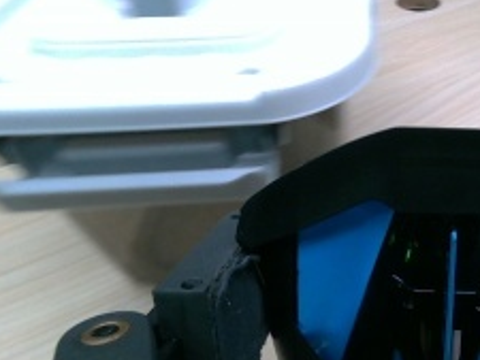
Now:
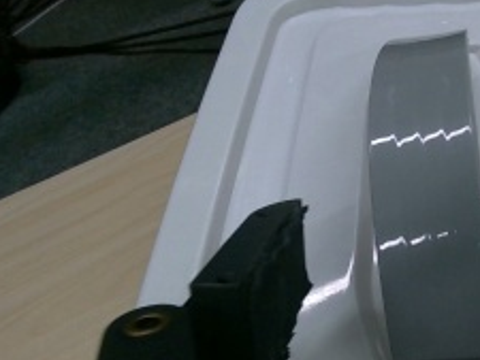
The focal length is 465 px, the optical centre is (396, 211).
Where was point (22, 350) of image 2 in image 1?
out of view
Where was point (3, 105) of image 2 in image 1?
out of view
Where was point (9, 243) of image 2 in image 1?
out of view
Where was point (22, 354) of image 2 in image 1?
out of view
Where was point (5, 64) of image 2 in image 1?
out of view
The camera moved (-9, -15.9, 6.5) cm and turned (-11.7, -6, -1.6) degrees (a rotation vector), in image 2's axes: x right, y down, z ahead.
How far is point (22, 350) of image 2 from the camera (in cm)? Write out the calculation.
Same point in image 1: out of view, so can't triangulate
Depth by eye ≈ 25.8 cm
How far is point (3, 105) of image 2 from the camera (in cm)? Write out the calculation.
Same point in image 1: out of view, so can't triangulate
Depth by eye ≈ 131.1 cm
